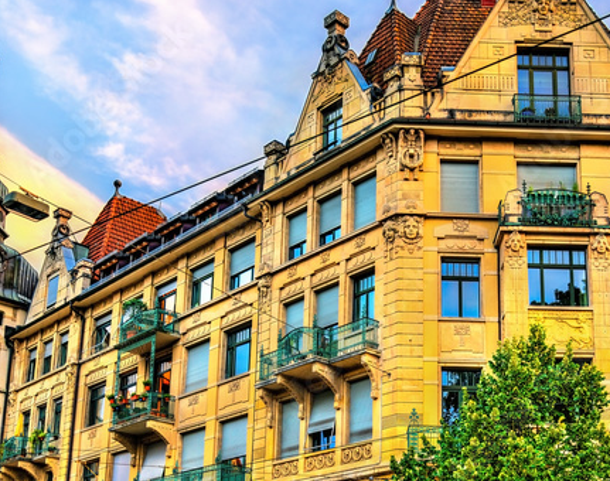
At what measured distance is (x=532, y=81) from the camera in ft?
106

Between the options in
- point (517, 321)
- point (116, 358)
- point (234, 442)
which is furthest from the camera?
point (116, 358)

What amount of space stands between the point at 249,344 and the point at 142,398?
213 inches

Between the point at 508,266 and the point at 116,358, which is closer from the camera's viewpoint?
the point at 508,266

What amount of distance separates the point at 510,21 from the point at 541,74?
192 cm

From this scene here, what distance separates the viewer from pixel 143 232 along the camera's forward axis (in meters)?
52.5

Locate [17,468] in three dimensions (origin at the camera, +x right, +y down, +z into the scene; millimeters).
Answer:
(-12732, 10214, 49267)

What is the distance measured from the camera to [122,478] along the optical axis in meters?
42.1

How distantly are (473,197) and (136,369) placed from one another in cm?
1744

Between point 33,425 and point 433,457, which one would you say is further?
point 33,425

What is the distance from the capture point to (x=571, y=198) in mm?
30197

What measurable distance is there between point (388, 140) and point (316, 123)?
4.94 m

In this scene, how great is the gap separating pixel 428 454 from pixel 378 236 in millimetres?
9224

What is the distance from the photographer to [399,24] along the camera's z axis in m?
37.2

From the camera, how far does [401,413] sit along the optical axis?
29.5 metres

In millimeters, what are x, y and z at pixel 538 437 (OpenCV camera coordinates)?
(4741, 4014, 21292)

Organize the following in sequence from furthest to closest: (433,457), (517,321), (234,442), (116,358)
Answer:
(116,358) > (234,442) > (517,321) > (433,457)

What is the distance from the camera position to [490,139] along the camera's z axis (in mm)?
31556

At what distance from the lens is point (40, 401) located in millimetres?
49852

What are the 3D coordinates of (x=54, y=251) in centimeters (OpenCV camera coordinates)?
(-1192, 51, 5279)

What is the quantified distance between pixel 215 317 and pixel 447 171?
11297 mm

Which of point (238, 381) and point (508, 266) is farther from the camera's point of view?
point (238, 381)

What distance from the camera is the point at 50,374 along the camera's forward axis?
49.2 m
